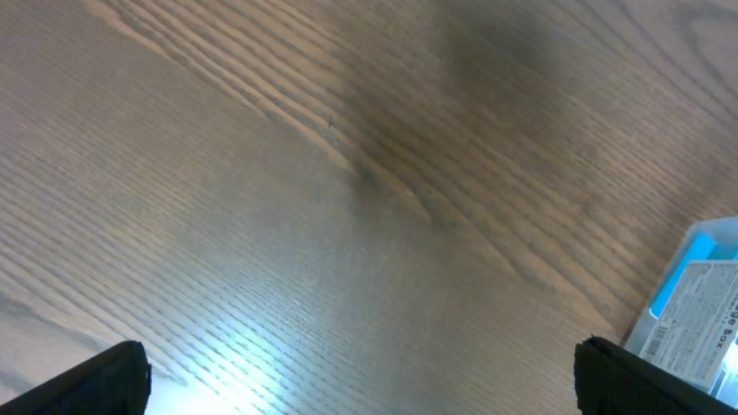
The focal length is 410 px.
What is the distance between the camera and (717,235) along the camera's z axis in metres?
0.294

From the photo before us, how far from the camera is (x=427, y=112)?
303 mm

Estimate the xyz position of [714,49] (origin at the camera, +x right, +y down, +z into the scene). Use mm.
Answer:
(284, -130, 327)

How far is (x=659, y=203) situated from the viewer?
0.311 m

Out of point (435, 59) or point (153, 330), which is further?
point (435, 59)

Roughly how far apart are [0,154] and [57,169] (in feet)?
0.122

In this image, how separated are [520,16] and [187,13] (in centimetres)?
25.0

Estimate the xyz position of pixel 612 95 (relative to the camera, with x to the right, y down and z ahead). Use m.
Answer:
(0.192, -0.088, 0.316)

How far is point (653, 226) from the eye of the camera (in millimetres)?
309

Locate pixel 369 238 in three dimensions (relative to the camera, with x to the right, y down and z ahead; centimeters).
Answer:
(0.0, 2.3, 29.2)

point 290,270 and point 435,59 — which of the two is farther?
point 435,59

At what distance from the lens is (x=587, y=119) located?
0.313m

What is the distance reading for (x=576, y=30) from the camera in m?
0.318

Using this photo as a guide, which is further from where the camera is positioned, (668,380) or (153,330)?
(153,330)

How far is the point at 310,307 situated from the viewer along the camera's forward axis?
284 millimetres

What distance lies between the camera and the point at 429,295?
0.291 metres

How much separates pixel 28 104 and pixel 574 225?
15.71 inches

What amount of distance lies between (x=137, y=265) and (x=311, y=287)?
0.119m

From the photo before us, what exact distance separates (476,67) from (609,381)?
0.278 m

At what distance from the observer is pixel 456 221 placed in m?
0.297

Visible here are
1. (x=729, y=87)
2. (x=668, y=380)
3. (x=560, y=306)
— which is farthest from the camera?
(x=729, y=87)

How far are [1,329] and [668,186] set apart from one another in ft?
1.605

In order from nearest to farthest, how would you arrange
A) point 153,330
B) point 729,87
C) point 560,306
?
point 153,330
point 560,306
point 729,87
